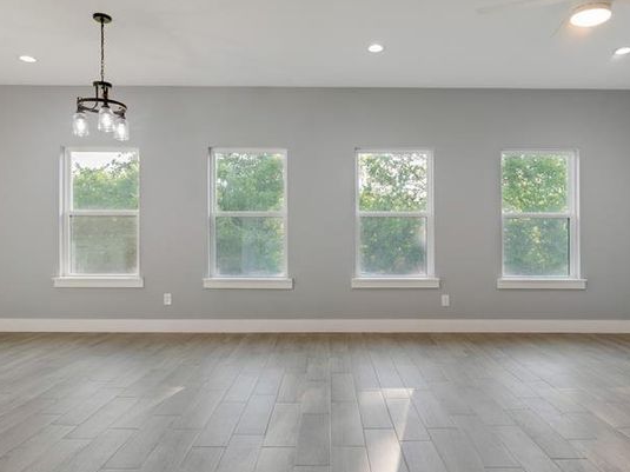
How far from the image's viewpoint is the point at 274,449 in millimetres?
2378

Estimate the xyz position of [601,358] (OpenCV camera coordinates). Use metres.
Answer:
(2.60, 1.12, 4.25)

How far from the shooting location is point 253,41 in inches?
166

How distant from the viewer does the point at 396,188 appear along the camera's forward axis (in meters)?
5.61

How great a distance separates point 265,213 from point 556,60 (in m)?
3.40

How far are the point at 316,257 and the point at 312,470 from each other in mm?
3439

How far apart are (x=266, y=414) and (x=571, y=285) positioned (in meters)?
4.19

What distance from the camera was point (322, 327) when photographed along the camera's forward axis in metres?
5.41

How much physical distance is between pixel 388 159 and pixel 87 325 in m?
4.00

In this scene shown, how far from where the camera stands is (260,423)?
273 centimetres

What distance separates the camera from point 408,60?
464 cm

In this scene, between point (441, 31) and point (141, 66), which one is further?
point (141, 66)

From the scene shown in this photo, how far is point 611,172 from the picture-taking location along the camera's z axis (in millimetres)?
5505

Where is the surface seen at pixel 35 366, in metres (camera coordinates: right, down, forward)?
(-2.36, 1.11, 3.96)

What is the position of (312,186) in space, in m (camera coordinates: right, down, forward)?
(-0.03, -0.57, 5.51)

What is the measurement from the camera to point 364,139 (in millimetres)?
5530

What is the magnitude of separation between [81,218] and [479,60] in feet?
15.4

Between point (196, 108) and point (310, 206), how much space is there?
1742 mm

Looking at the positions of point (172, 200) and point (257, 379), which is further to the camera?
point (172, 200)

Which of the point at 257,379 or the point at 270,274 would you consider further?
the point at 270,274

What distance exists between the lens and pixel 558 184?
18.4 feet
